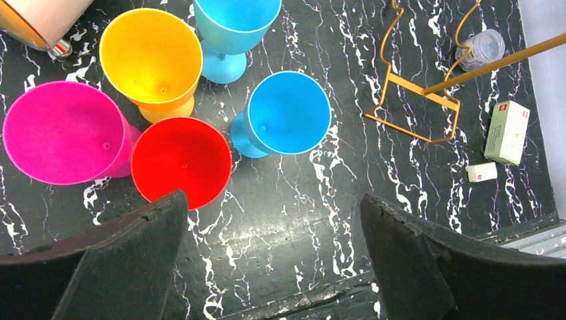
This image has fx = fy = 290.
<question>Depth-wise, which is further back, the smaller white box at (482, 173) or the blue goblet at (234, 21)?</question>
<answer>The smaller white box</answer>
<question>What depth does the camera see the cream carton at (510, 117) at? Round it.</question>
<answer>0.54 metres</answer>
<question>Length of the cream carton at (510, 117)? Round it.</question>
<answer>0.12 metres</answer>
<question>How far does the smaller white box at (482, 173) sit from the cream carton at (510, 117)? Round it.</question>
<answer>0.12 metres</answer>
